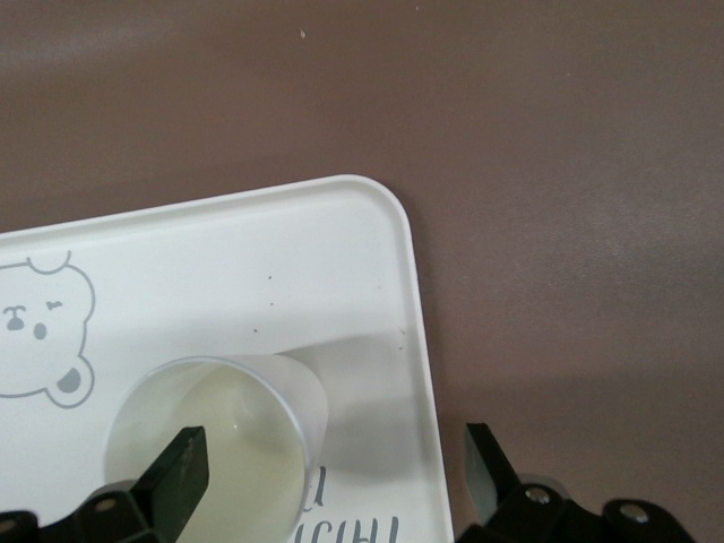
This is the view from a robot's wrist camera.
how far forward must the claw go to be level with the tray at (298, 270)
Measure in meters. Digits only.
0.079
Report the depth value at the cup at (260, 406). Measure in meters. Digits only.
0.231
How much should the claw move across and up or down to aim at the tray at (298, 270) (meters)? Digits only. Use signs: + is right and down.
-0.024, -0.052
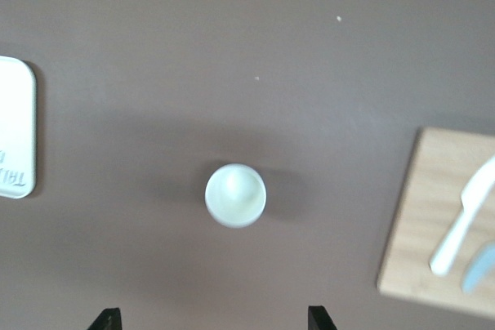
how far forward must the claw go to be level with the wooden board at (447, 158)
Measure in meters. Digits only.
0.251
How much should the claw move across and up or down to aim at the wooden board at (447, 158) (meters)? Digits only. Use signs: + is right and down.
0.288, -0.081
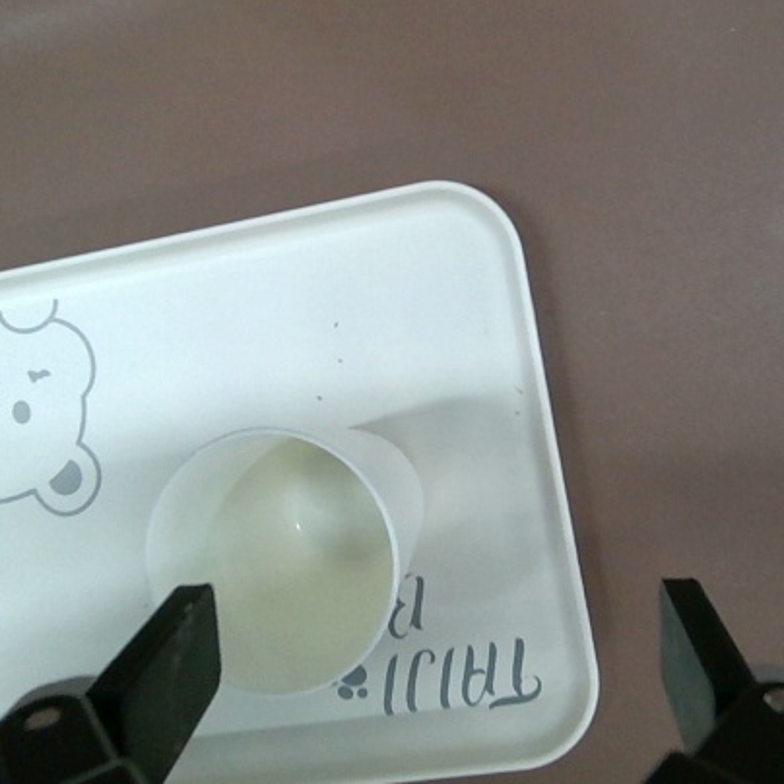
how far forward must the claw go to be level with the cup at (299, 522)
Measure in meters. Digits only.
0.131
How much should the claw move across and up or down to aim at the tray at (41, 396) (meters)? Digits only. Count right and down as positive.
-0.175, -0.011
